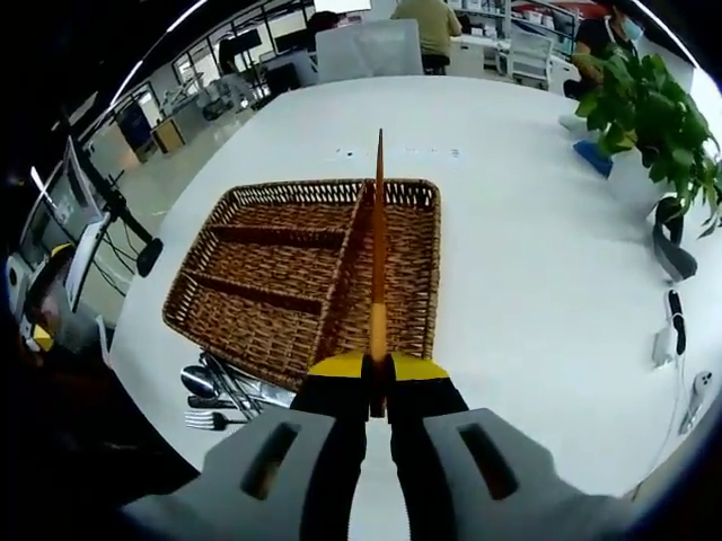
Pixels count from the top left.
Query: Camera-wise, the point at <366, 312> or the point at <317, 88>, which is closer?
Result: point at <366, 312>
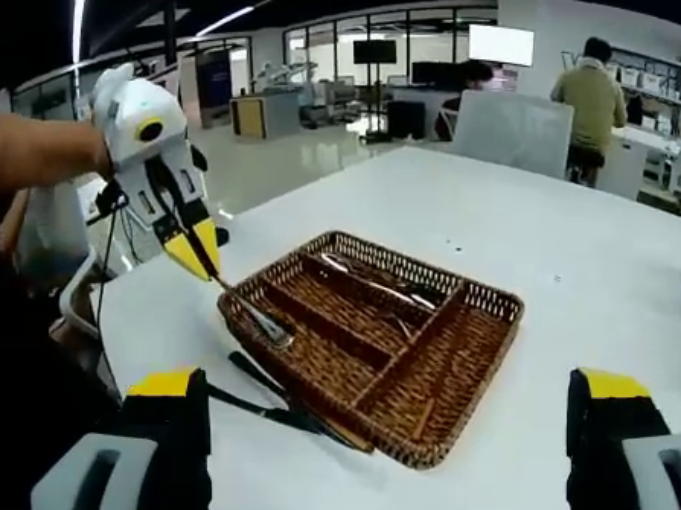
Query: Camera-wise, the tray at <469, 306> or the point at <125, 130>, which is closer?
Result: point at <125, 130>
